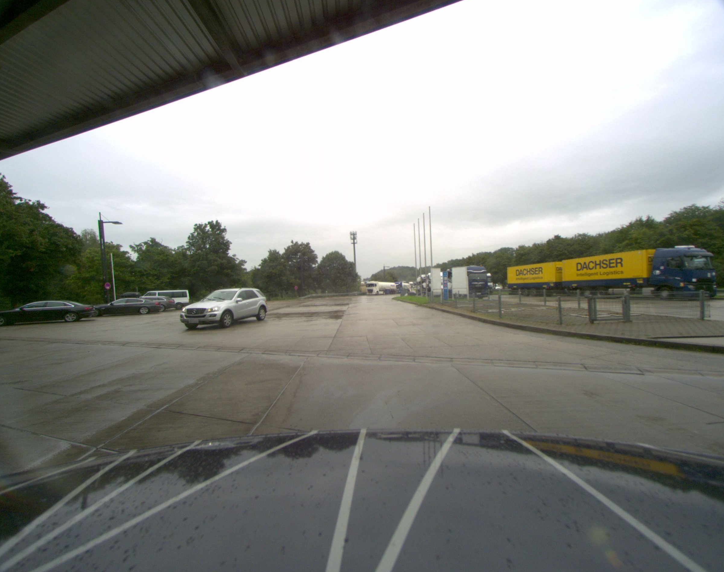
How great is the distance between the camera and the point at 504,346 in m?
7.40

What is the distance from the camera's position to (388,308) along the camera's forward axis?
69.8 feet

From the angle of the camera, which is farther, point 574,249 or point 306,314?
point 574,249

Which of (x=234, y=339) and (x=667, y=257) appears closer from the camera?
(x=234, y=339)

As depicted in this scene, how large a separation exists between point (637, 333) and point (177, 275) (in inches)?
1915

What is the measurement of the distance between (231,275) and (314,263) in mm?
20169

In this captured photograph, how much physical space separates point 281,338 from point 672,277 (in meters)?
27.6

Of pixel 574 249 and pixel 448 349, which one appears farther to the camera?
pixel 574 249

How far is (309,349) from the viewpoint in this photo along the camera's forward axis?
7.72 metres

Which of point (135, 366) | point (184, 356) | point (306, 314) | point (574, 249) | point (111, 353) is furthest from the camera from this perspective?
point (574, 249)

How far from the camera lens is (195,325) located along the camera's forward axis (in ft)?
36.6

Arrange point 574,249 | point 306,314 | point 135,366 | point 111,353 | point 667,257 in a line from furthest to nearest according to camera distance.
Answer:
point 574,249 → point 667,257 → point 306,314 → point 111,353 → point 135,366

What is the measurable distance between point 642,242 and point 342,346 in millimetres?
48203

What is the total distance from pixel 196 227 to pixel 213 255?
6389 mm

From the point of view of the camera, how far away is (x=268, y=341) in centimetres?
889

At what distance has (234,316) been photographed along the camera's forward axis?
12.3m

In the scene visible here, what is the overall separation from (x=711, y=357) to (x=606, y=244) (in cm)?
4619

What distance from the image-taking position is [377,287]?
69277mm

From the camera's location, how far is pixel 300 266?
200 ft

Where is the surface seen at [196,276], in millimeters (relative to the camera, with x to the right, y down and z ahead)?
(-24639, -1421, 41275)

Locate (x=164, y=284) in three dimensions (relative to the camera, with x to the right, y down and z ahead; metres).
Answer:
(-27.08, -0.17, 38.01)

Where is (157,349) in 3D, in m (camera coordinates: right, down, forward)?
(-6.15, 1.91, 8.31)

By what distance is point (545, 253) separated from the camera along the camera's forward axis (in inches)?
2045
